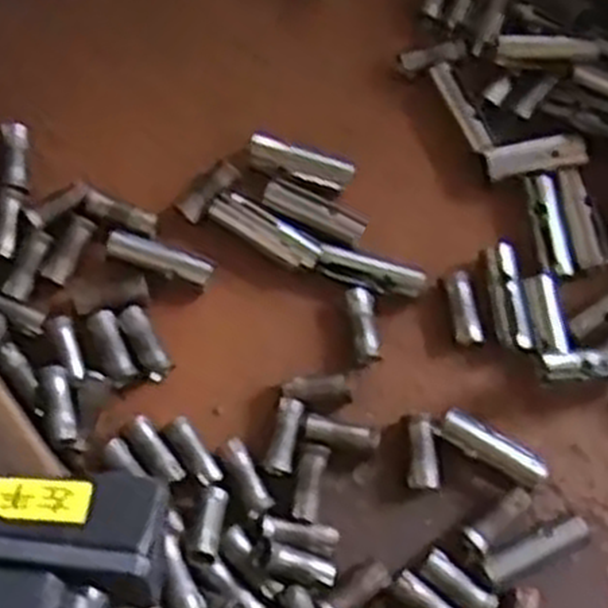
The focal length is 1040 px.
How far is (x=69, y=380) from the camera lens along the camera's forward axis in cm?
33.5

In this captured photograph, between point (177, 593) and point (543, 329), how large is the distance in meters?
0.151

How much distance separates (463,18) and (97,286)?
16.9cm

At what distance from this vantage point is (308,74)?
39.3cm

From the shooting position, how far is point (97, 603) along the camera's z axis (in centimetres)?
24.2

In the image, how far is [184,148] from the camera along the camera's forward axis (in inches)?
15.03

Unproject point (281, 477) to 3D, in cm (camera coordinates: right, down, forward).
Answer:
(-0.8, 5.7, 34.0)

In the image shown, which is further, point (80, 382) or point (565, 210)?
point (565, 210)

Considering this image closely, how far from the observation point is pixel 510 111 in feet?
1.246

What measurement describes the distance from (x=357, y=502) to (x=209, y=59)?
0.565ft

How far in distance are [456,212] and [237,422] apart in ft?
0.360

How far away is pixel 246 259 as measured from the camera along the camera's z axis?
1.184ft

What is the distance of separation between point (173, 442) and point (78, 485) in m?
0.092

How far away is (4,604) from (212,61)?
0.230 m

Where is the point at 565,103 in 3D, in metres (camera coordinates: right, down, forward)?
(0.094, -0.073, 0.380)

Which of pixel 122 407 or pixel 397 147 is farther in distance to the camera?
pixel 397 147

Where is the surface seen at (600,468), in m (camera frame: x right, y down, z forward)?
(0.101, 0.056, 0.357)

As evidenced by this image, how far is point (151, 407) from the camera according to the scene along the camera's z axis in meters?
0.349

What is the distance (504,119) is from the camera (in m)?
0.379

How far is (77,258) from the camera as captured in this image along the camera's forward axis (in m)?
0.355

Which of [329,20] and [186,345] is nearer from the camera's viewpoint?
[186,345]
